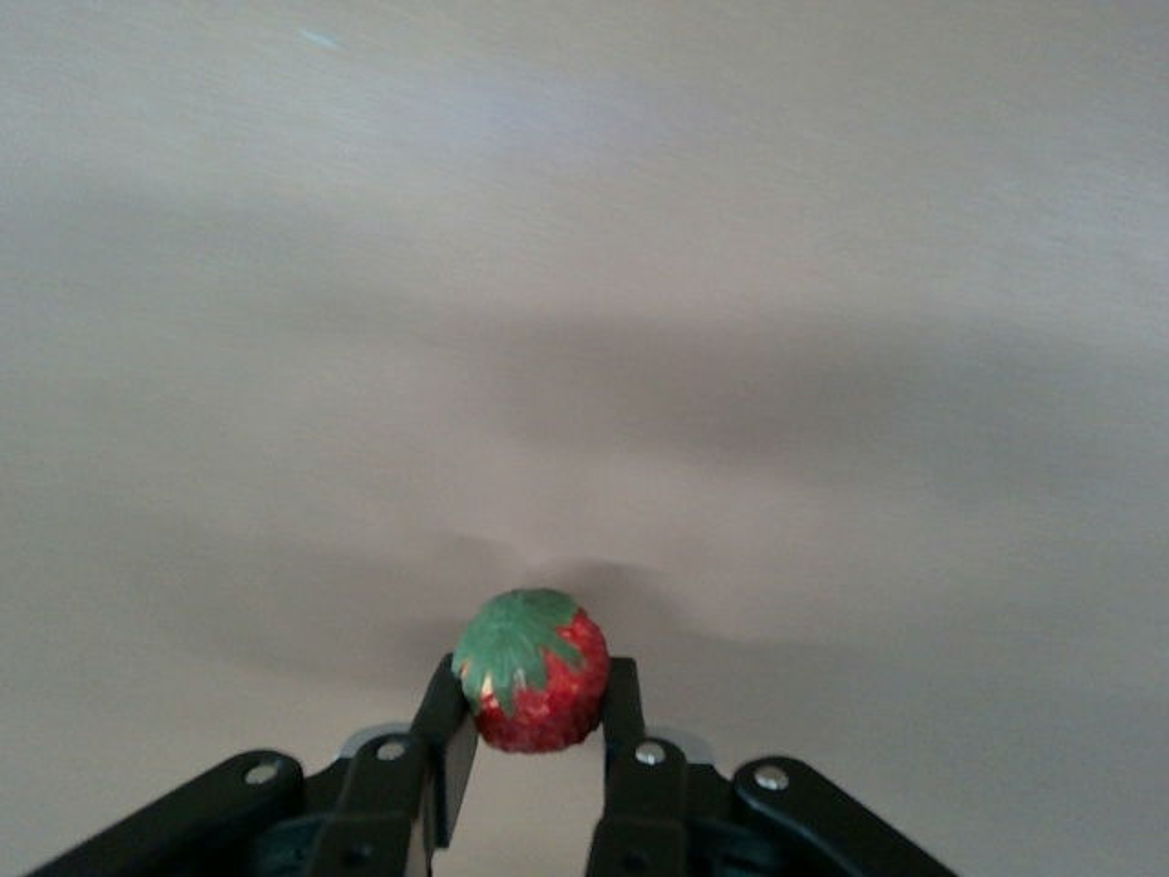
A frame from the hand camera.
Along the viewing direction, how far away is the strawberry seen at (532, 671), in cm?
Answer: 13.5 centimetres
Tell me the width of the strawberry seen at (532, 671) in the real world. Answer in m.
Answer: 0.030 metres
